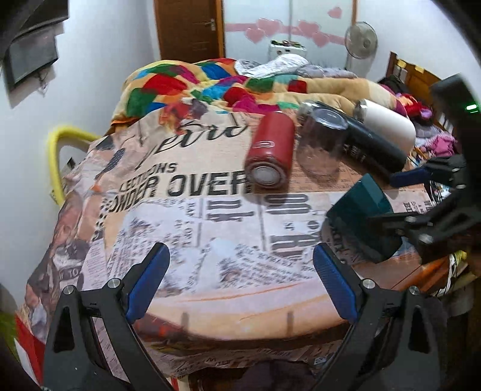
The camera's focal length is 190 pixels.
I'm about to grab the red bottle at (268, 164). How wide is it? Tell me briefly. Maybe 5.3 cm.
What's the depth of the red bottle at (268, 164) in this frame? Tell me briefly. That's 20.5 cm.
